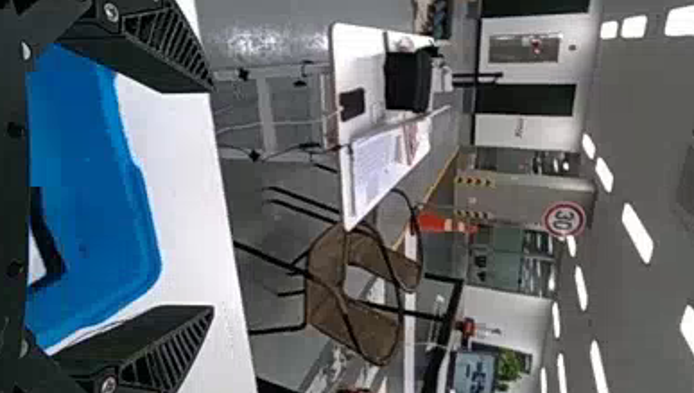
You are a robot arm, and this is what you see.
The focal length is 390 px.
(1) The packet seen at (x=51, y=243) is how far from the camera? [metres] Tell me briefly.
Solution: The camera sees the packet seen at (x=51, y=243) at a depth of 0.35m.
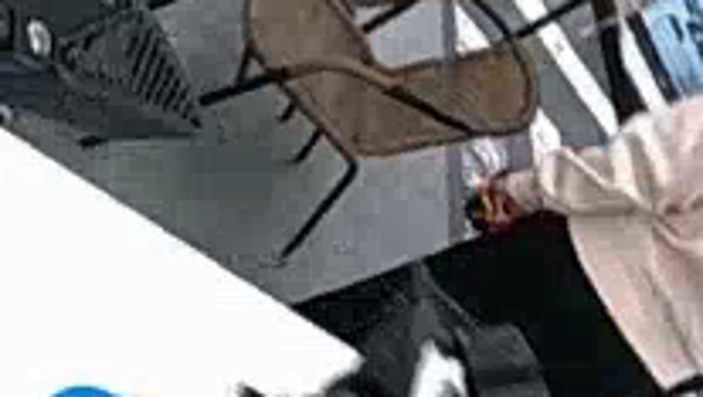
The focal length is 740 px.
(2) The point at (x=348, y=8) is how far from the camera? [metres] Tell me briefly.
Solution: The camera sees the point at (x=348, y=8) at a depth of 1.82m.
